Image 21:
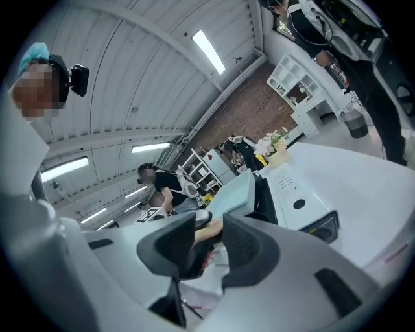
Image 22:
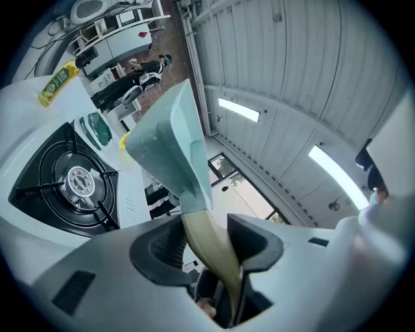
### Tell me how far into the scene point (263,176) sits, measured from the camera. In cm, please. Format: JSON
{"value_cm": 262}

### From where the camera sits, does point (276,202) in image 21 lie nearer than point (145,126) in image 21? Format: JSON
{"value": true}

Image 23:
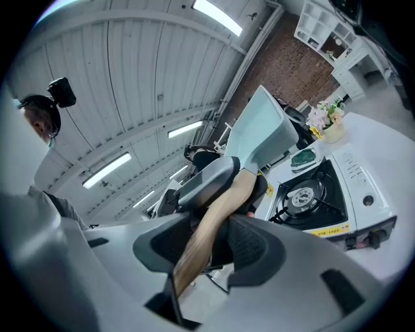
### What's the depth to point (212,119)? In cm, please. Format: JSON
{"value_cm": 366}

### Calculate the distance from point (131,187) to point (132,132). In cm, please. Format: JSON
{"value_cm": 221}

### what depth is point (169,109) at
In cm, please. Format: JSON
{"value_cm": 222}

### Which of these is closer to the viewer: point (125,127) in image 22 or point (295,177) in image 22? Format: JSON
{"value": "point (295,177) in image 22"}

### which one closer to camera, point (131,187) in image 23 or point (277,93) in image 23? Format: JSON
{"value": "point (277,93) in image 23"}

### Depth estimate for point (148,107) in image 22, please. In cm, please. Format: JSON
{"value_cm": 243}

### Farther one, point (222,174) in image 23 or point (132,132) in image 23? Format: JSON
{"value": "point (132,132) in image 23"}

